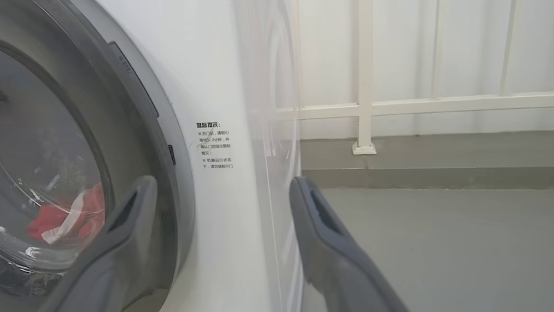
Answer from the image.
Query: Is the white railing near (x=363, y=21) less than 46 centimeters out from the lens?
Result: no
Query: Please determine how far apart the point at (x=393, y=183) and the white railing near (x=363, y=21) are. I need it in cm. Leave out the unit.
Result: 46.3
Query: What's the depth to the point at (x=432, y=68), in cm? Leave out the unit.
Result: 102.9
